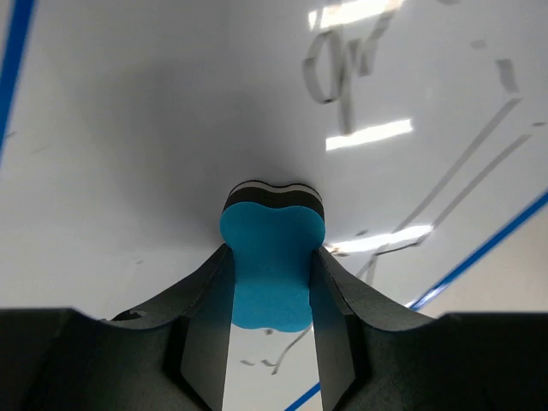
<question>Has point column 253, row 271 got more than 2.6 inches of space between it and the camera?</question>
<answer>Yes</answer>
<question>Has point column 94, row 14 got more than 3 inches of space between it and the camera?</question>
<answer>Yes</answer>
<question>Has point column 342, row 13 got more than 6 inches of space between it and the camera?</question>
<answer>No</answer>
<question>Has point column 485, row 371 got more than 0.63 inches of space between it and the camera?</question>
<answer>Yes</answer>
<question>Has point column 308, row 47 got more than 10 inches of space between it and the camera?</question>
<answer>No</answer>
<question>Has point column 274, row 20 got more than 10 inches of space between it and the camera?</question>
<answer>No</answer>
